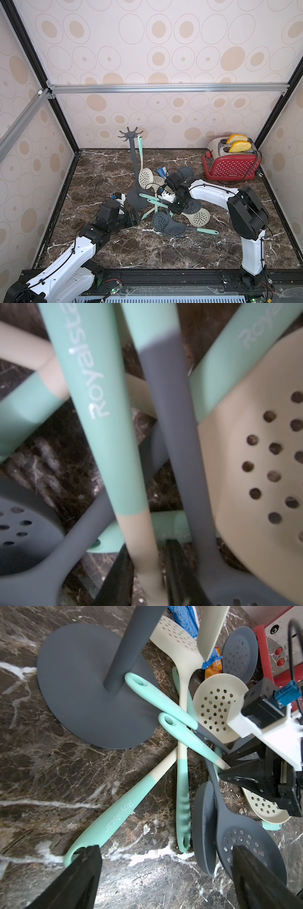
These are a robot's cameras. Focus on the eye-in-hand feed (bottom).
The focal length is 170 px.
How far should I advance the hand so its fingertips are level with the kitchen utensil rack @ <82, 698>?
12.0 centimeters.

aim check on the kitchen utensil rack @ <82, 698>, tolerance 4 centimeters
No.

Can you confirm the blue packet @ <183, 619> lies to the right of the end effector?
Yes.

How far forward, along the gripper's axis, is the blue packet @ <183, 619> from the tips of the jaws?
28.7 centimeters.

